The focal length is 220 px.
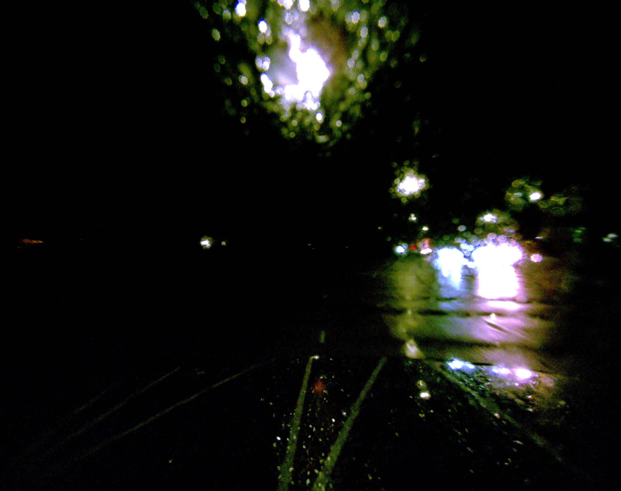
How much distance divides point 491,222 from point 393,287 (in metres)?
78.2

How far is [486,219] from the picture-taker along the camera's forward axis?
221ft

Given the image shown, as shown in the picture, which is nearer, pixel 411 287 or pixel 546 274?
pixel 411 287

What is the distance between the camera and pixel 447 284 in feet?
29.5

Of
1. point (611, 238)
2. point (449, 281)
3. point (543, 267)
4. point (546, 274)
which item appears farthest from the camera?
point (611, 238)

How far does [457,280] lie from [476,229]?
74.6 m

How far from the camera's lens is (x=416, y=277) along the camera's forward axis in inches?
450

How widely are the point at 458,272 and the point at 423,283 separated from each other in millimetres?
5299

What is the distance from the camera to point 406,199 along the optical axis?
3504cm

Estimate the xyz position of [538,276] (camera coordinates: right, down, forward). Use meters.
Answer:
(11.52, 1.43, 11.09)

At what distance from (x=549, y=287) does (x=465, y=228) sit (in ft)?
138

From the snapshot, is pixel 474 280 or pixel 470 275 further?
pixel 470 275

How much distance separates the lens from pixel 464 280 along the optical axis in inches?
395

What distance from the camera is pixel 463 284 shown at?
9.24 m

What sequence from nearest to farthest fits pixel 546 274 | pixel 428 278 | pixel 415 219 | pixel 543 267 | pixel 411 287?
pixel 411 287
pixel 428 278
pixel 546 274
pixel 543 267
pixel 415 219

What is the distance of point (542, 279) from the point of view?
10258 mm

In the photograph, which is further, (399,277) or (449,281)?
(399,277)

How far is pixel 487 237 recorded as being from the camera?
67.8 meters

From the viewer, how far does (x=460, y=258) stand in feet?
92.0

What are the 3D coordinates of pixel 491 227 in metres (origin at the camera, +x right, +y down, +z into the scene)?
(55.30, -6.26, 66.97)

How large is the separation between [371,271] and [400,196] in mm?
26155

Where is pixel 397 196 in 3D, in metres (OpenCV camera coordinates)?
(14.03, -8.42, 35.77)

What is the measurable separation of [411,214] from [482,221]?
50.1 meters
